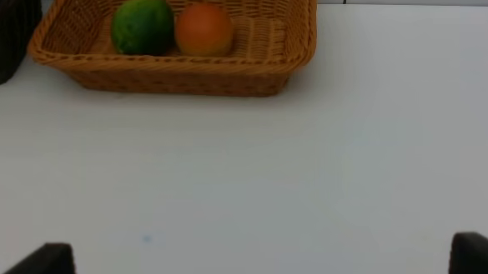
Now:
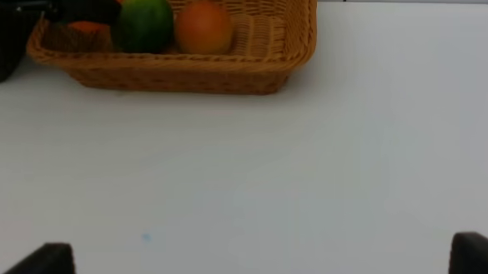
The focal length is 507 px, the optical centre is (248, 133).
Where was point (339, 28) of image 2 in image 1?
[339, 30]
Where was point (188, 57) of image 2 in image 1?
[188, 59]
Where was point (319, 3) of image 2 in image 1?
[319, 6]
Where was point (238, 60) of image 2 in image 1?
[239, 62]
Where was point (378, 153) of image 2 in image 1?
[378, 155]
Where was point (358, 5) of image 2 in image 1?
[359, 7]
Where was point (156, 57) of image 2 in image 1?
[156, 58]
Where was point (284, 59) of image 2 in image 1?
[285, 61]
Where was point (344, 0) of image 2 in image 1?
[345, 2]
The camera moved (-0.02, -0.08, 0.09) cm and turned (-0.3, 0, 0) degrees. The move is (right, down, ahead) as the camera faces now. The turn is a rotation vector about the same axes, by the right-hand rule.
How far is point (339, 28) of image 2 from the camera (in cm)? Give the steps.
Match in image 1: (339, 30)
Lens distortion: small
With the camera's turn undone = (339, 30) rotated by (0.3, 0, 0) degrees = (339, 27)
Disparity in y = 27 - 28 = -1 px, too small to triangulate
Depth ≈ 62.2 cm
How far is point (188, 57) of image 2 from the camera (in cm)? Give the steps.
Match in image 1: (188, 59)
Lens distortion: small
With the camera's turn undone = (188, 59) rotated by (0.3, 0, 0) degrees = (188, 56)
Disparity in y = 56 - 57 = -1 px, too small to triangulate
Depth ≈ 50.1 cm
